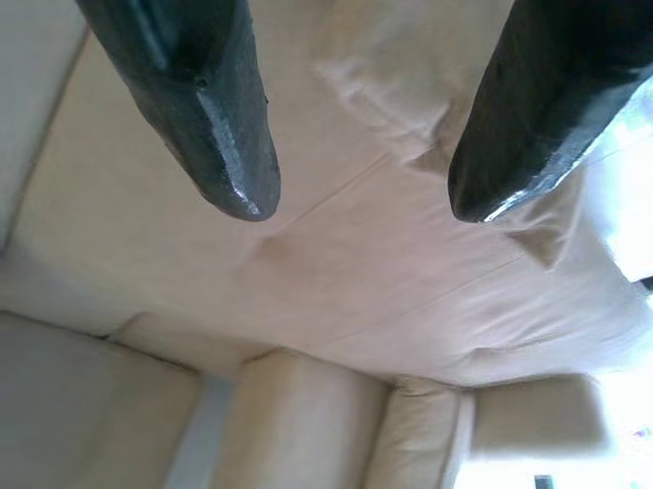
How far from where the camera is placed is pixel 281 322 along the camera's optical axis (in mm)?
889

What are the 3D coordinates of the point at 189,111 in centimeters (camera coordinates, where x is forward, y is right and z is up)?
(6.0, -2.0, 1.9)

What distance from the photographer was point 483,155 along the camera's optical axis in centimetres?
8.4

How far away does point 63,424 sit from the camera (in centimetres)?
99.4

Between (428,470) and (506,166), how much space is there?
0.963m

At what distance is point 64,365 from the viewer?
3.450 ft

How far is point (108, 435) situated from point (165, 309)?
0.400 m

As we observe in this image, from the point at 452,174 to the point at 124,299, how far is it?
37.27 inches

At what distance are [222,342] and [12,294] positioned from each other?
1.585 ft

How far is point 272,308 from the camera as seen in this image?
0.867 meters

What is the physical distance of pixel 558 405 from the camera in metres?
0.899

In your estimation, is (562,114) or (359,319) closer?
(562,114)

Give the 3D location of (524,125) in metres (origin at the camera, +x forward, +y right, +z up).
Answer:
(0.068, 0.033, 0.019)

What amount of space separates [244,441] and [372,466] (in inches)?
11.68

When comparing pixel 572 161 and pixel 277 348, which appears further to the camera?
pixel 277 348

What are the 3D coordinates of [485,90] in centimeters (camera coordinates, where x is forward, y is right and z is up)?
(7.9, 3.0, 2.9)

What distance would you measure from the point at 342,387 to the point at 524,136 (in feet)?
3.156

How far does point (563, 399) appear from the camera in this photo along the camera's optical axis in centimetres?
90.4

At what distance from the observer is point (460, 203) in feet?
0.325

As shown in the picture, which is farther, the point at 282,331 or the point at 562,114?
the point at 282,331

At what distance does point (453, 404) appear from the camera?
3.127 feet
